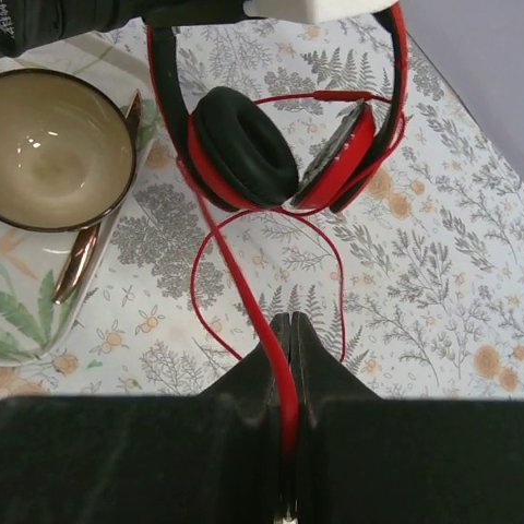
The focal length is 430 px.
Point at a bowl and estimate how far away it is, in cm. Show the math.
Pixel: (40, 152)
Opposite edges: (40, 69), (40, 230)
Size in pixels = 230 - 69 = 161 px
Physical size ≈ 12.8 cm
Distance from the camera = focal length × physical size / size in pixels = 430 × 12.8 / 161 = 34.2 cm
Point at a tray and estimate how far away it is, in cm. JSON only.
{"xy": [4, 321], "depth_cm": 36.3}
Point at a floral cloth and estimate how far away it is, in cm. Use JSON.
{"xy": [475, 299], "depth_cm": 53.8}
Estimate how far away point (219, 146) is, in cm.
27.6
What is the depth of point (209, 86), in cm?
45.5
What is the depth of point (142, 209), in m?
0.416
